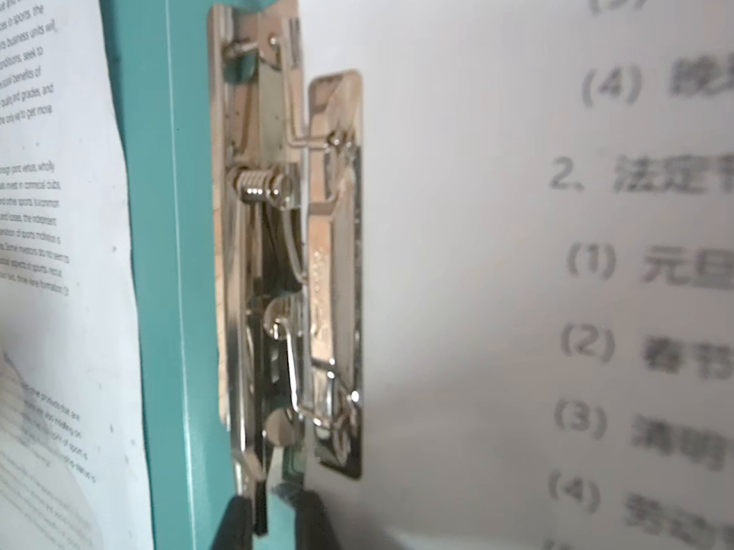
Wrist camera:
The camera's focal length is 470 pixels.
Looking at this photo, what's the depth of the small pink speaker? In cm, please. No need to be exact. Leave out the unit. Not in frame.
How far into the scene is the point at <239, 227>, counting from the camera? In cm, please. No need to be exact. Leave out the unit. 9
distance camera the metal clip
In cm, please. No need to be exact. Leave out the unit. 9
